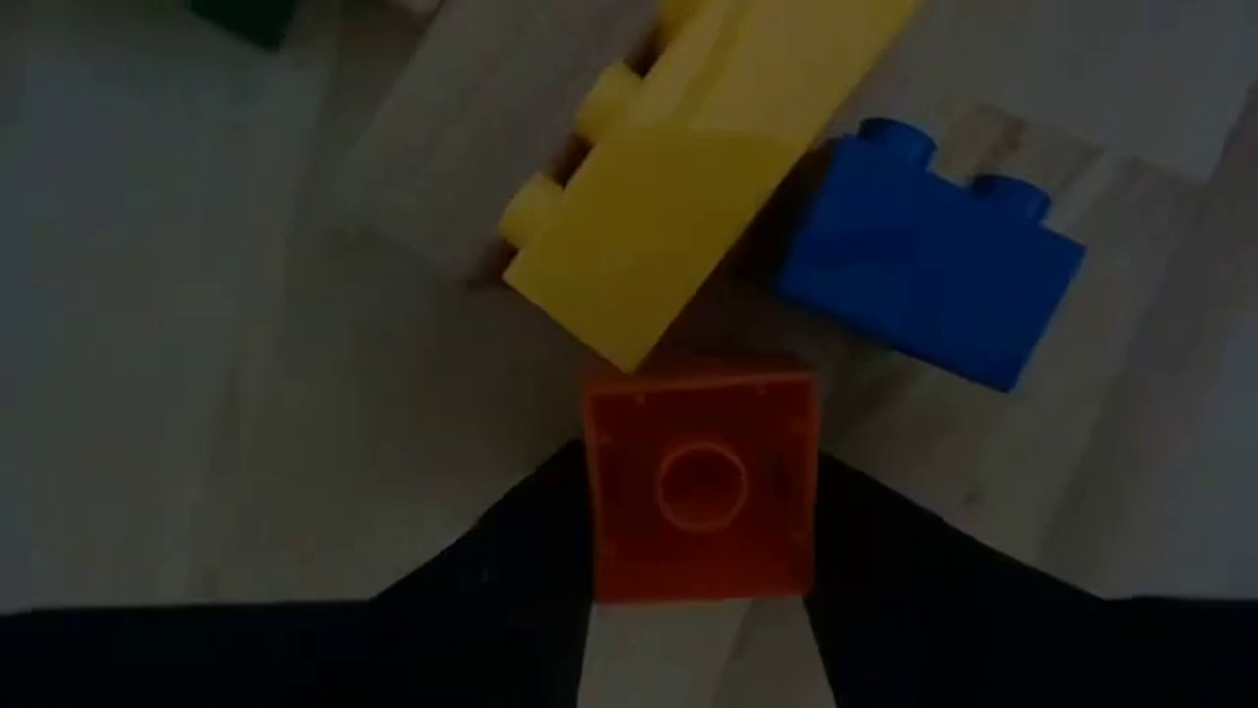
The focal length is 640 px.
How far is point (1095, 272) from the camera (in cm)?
9.9
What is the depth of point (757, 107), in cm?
6.5
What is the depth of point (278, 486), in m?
0.105
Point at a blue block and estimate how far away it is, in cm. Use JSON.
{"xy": [928, 258], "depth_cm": 6.7}
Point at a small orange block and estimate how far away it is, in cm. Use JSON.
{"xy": [700, 429], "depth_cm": 8.3}
